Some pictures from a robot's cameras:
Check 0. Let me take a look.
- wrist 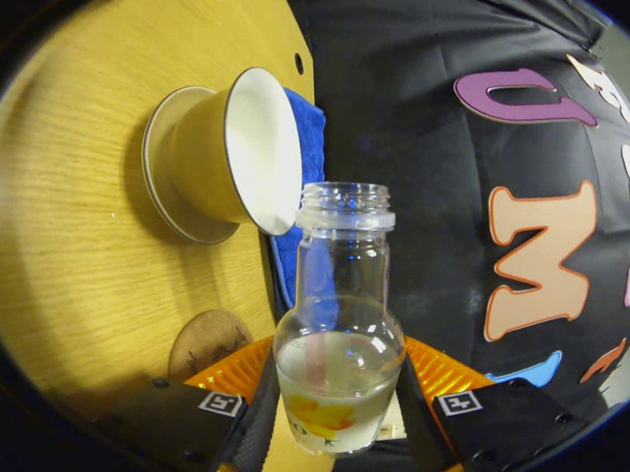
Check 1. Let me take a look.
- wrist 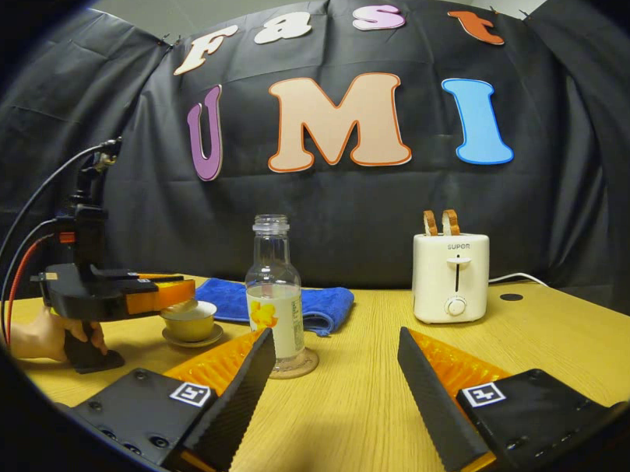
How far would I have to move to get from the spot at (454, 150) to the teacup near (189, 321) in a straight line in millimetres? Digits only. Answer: 678
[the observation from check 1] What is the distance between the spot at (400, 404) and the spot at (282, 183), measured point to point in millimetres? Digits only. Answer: 613
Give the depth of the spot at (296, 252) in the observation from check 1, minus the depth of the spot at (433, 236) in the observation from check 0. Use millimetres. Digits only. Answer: 239
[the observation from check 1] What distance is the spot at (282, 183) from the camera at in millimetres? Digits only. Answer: 655
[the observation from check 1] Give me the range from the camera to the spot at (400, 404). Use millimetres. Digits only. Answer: 182
